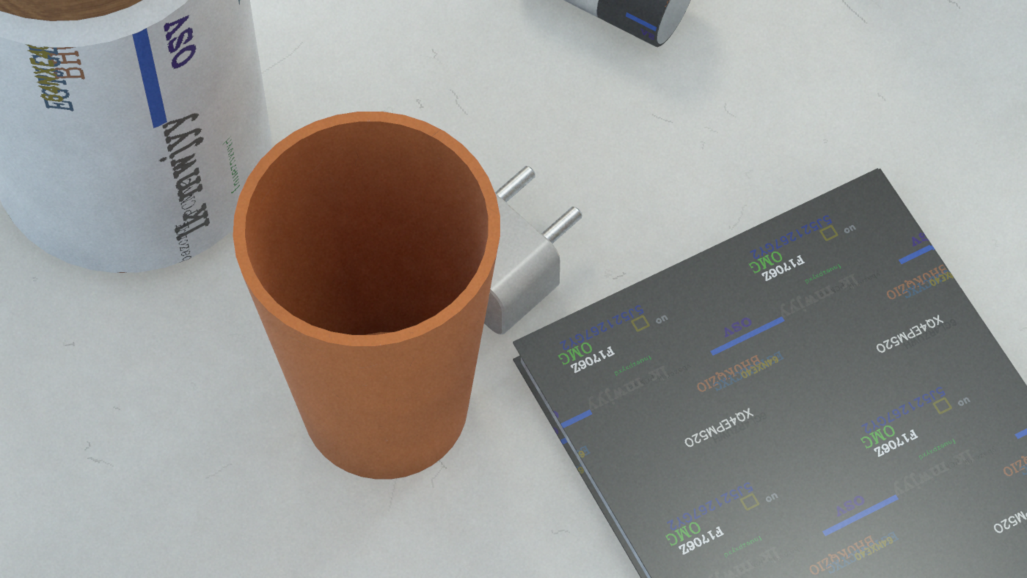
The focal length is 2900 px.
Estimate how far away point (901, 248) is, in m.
0.83
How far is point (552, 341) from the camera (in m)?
0.82
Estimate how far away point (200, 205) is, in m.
0.81
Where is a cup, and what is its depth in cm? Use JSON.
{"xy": [372, 267], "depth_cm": 79.8}
